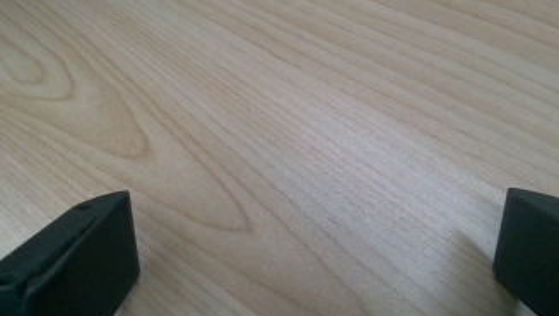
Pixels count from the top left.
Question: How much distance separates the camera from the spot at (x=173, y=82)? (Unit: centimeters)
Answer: 12.6 cm

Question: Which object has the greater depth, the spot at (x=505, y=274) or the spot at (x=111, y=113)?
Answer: the spot at (x=111, y=113)

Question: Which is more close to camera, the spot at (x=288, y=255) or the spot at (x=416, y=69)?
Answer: the spot at (x=288, y=255)

